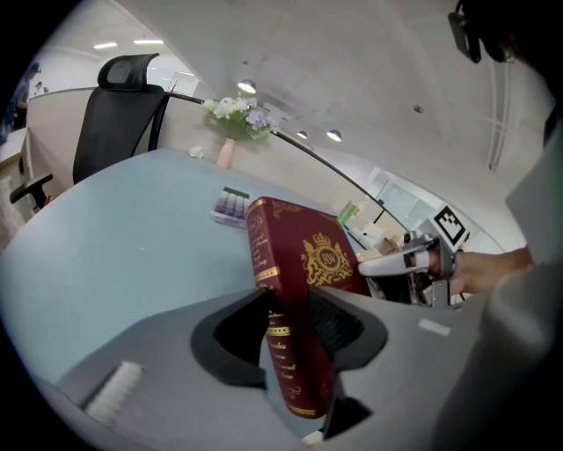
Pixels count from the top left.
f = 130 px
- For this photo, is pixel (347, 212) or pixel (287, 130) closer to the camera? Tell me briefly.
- Between pixel (347, 212) and pixel (287, 130), the one that comes first in depth is pixel (347, 212).
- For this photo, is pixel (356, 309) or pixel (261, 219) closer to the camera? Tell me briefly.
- Between pixel (356, 309) and pixel (261, 219), the one that comes first in depth is pixel (356, 309).
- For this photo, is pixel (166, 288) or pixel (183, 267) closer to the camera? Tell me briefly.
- Between pixel (166, 288) and pixel (183, 267), the one that comes first in depth is pixel (166, 288).
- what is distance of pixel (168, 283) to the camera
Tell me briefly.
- Pixel (168, 283) has a depth from the camera of 11.9 centimeters.
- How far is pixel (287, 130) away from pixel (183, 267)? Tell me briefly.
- distance from pixel (287, 130) to pixel (183, 267) is roughly 684.8 centimeters
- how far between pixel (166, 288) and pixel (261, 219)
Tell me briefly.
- Measured point to point, pixel (166, 288) and pixel (261, 219) are 13.9 centimeters apart.
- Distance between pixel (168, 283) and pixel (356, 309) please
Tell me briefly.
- The segment joining pixel (168, 283) and pixel (356, 309) has a length of 18.9 centimeters.
